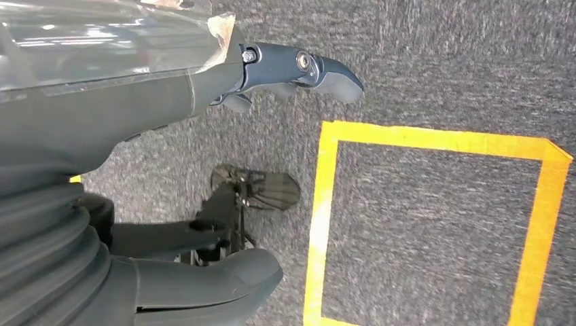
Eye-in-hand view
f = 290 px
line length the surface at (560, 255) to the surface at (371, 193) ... 381mm
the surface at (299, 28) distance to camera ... 609mm
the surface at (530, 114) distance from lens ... 557mm
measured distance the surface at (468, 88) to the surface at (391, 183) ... 239mm
